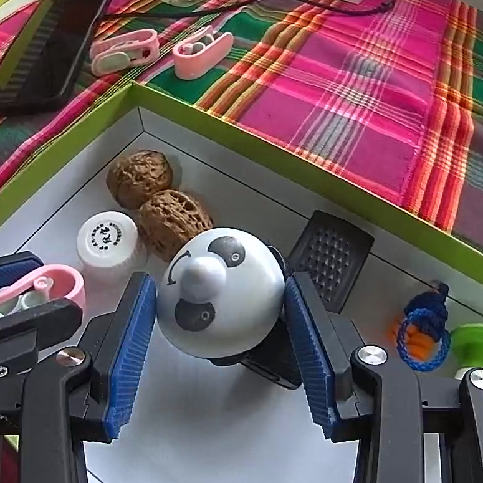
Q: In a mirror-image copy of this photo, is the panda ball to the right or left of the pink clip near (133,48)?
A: left
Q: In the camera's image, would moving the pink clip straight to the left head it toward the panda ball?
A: no
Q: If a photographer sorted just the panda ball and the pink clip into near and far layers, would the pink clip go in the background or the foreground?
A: the background
